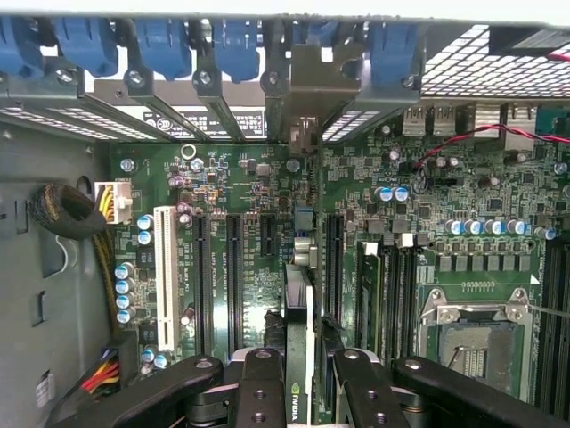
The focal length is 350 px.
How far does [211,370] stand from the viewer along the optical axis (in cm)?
9.8

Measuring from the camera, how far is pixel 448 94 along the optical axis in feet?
0.573

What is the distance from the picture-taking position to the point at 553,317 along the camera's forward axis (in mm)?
228

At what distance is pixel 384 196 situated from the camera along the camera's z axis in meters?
0.213

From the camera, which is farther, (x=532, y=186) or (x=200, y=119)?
(x=532, y=186)

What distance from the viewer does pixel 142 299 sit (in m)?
0.217

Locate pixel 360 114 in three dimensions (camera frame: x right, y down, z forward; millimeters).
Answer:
(28, -38, 127)

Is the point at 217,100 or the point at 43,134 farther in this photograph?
the point at 43,134

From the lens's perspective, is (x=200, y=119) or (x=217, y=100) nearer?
(x=217, y=100)

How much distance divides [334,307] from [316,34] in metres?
0.164

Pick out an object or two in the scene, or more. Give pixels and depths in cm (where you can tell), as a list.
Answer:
- motherboard [223,178]: 21.3 cm
- gpu [297,356]

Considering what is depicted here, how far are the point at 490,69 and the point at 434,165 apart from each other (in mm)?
77

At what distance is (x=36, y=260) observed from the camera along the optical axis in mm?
156

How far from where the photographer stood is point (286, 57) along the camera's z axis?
0.103m

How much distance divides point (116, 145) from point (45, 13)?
154 millimetres

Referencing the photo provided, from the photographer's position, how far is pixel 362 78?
10.4 centimetres

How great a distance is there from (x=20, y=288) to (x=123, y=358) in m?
0.076

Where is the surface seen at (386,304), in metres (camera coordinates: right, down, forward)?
(0.065, 0.055, 0.223)
